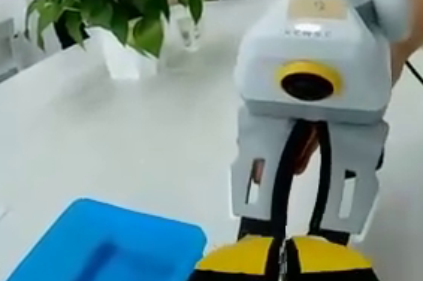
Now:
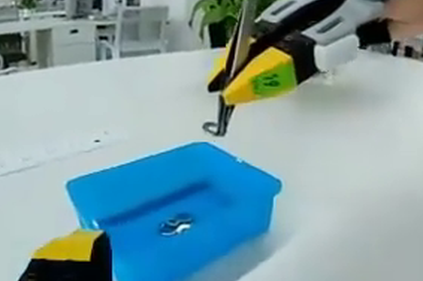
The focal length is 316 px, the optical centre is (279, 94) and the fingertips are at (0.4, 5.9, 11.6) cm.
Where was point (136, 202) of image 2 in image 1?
out of view
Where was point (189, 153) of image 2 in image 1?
[73, 217]
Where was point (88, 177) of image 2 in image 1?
out of view
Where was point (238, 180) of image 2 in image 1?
[144, 233]
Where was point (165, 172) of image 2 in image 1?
[60, 256]
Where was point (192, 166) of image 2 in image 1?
[84, 233]
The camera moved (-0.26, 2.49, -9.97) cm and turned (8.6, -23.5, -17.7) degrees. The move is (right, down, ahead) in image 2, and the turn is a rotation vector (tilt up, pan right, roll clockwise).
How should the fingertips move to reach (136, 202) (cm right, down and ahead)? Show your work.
In image 1: out of view, so can't triangulate
Depth ≈ 28.5 cm
Right of the camera ≈ -14.5 cm
Down from the camera ≈ 11.0 cm
From the fingertips = (right, down, depth) − fingertips = (-14.5, 11.0, 28.5) − (0.4, 5.9, 11.6) = (-14.9, 5.1, 16.9) cm
Is that point where the fingertips would close? no
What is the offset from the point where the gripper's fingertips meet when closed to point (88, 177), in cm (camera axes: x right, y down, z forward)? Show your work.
In image 1: out of view, so can't triangulate
Depth ≈ 24.4 cm
Right of the camera ≈ -17.4 cm
Down from the camera ≈ 7.5 cm
From the fingertips = (right, down, depth) − fingertips = (-17.4, 7.5, 24.4) − (0.4, 5.9, 11.6) = (-17.8, 1.6, 12.8) cm
Is that point where the fingertips would close? no
